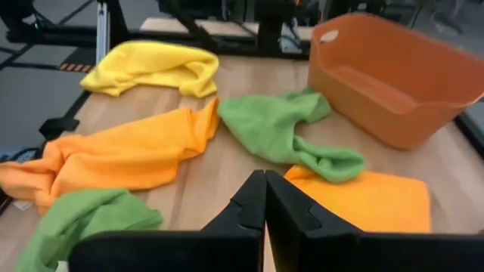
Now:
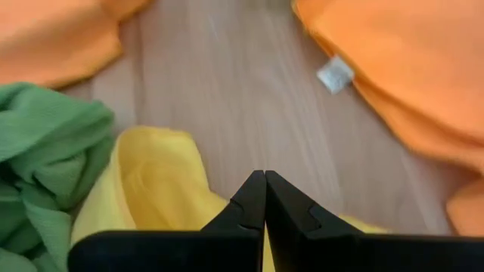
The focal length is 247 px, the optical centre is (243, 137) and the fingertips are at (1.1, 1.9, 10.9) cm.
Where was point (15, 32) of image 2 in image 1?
[117, 160]
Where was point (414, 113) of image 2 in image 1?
out of view
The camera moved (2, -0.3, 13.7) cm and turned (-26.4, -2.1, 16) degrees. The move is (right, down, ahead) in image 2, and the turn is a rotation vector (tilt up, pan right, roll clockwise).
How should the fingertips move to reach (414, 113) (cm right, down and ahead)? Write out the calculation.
Match in image 1: out of view, so can't triangulate
Estimated depth ≈ 17.0 cm
Right of the camera = (x - centre x) × depth / focal length = (414 - 243) × 17.0 / 247 = 11.8 cm
Down from the camera = (y - centre y) × depth / focal length = (113 - 137) × 17.0 / 247 = -1.7 cm
From the fingertips = (right, down, depth) - fingertips = (11.8, -1.7, 17.0) - (1.1, 1.9, 10.9) = (10.7, -3.6, 6.1) cm
Between the fingers? no
